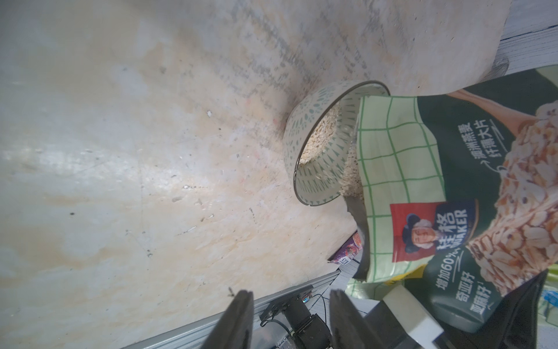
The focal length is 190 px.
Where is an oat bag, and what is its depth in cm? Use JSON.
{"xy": [458, 154], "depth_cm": 12.3}
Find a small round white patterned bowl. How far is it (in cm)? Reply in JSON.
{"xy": [316, 176], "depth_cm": 23.0}
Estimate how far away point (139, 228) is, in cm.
16.7
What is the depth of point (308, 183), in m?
0.221
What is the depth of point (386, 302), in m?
0.152
